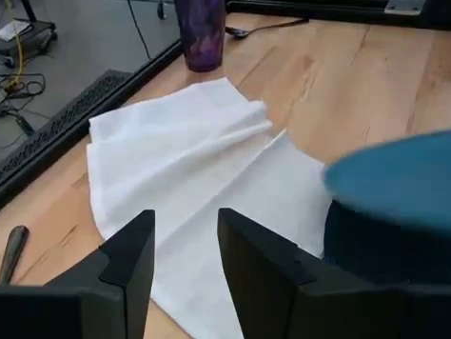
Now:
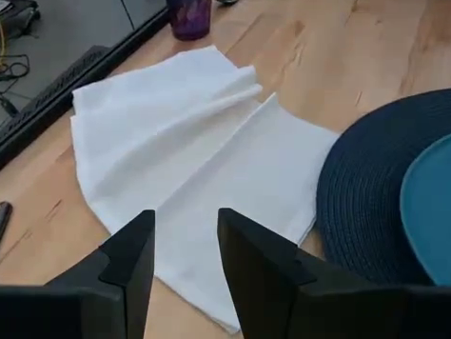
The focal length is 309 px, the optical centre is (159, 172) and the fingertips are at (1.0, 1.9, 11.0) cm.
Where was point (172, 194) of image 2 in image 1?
[181, 225]
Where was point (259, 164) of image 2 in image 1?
[268, 199]
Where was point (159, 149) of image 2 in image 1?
[170, 180]
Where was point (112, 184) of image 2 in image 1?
[124, 213]
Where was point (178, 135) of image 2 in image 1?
[189, 167]
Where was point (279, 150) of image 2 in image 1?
[288, 187]
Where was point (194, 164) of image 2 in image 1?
[204, 196]
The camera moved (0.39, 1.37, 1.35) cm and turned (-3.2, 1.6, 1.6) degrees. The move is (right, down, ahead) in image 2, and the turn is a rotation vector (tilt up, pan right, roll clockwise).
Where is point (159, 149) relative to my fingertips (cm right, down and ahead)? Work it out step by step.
Same point in image 1: (170, 180)
Lens distortion: small, but there's too little parallax to triangulate reliably
Depth ≈ 34.9 cm
Right of the camera = (x - centre x) * depth / focal length = (159 - 159) * 34.9 / 309 = 0.0 cm
Down from the camera = (y - centre y) * depth / focal length = (149 - 172) * 34.9 / 309 = -2.6 cm
From the fingertips = (right, down, depth) - fingertips = (0.0, -2.6, 34.9) - (1.0, 1.9, 11.0) = (-1.0, -4.5, 23.9) cm
Would the fingertips close on that exact spot? no
